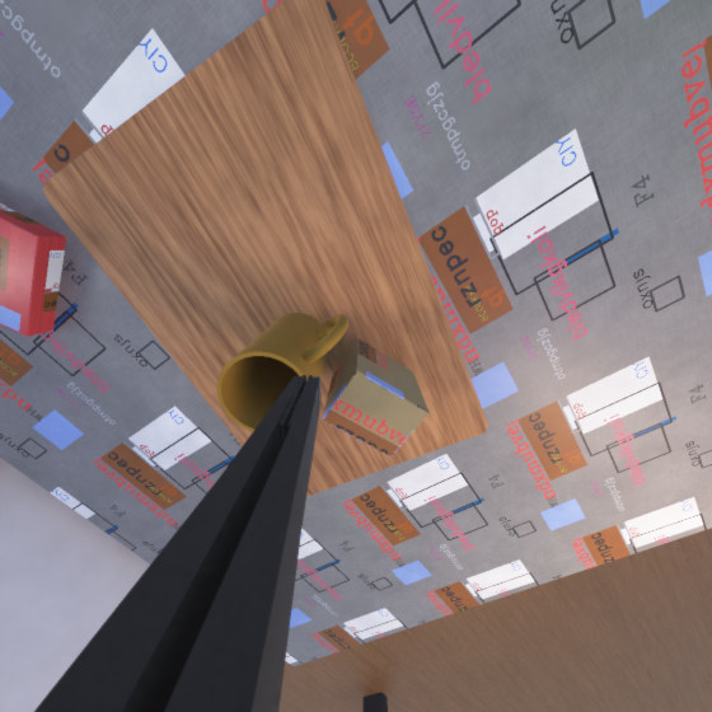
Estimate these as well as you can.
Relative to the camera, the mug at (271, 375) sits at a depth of 277 millimetres.
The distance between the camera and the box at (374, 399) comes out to 230 millimetres.
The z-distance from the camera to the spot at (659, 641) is 1553 millimetres.
